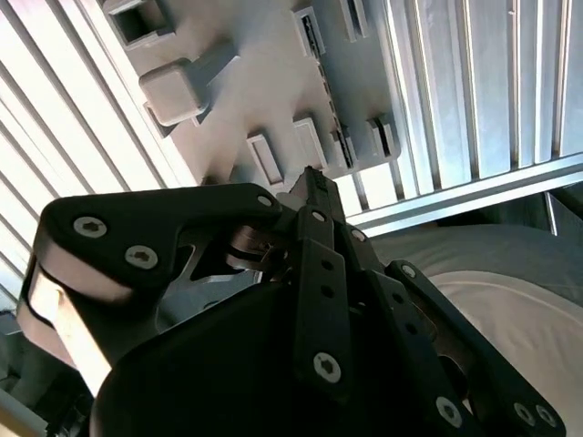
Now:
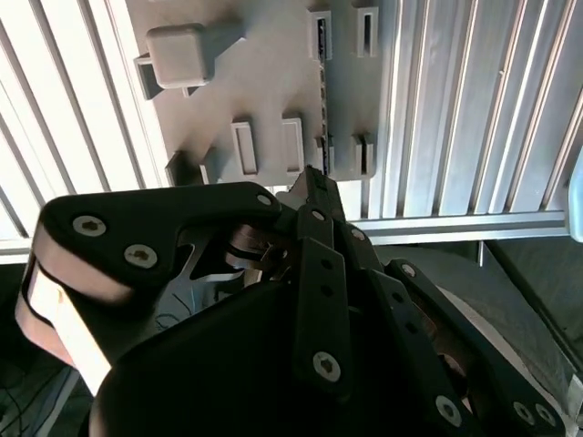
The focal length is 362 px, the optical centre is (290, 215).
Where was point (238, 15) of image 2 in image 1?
[227, 36]
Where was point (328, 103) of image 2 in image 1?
[333, 95]
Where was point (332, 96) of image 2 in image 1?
[336, 87]
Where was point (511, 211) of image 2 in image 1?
[561, 155]
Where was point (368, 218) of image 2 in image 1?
[405, 199]
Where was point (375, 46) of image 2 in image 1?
[366, 26]
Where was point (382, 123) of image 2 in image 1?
[394, 100]
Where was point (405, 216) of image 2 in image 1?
[444, 187]
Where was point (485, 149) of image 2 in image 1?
[514, 97]
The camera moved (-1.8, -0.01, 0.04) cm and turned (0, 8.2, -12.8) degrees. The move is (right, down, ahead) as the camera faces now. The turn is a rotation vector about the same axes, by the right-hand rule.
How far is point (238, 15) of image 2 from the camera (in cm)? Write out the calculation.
Match in image 1: (227, 36)
Lens distortion: small
With the camera's turn undone = (227, 36) rotated by (0, -8.2, 12.8) degrees = (216, 15)
Disparity in x = 216 - 238 = -22 px
Pixels from centre = 216 - 290 = -74 px
Depth = (focal length × move right - pixels from centre × move ahead) / disparity = (362 × (-1.8) - (-74) × 0.04) / (-22) = (-651.6 - (-2.96)) / (-22) = -648.64 / (-22) = 29.5 cm
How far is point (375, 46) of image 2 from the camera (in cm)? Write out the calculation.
Match in image 1: (366, 26)
Lens distortion: small
With the camera's turn undone = (366, 26) rotated by (0, -8.2, 12.8) degrees = (352, 46)
Disparity in x = 352 - 375 = -23 px
Pixels from centre = 352 - 290 = 62 px
Depth = (focal length × move right - pixels from centre × move ahead) / disparity = (362 × (-1.8) - 62 × 0.04) / (-23) = (-651.6 - 2.48) / (-23) = -654.08 / (-23) = 28.4 cm
